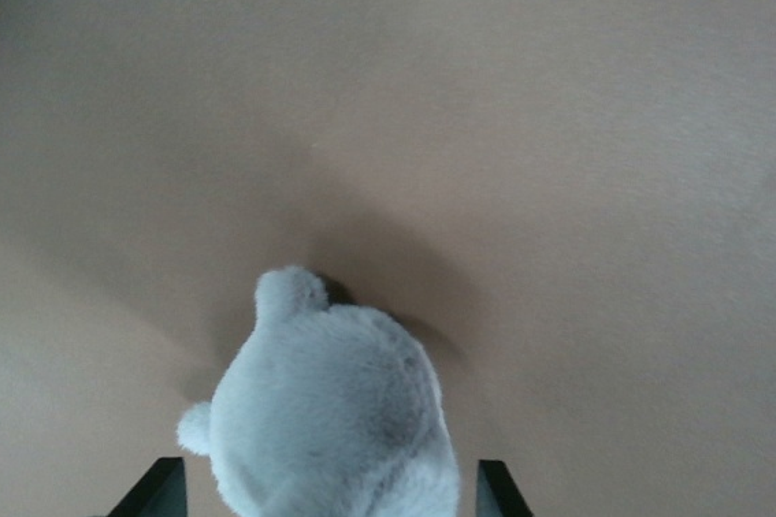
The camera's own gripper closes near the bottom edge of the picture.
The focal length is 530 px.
Query: Quick one: gripper-relative move to the grey plush at (333, 424), all three components?
Result: 0.2 cm right, 2.9 cm up and 2.0 cm back in the gripper frame.
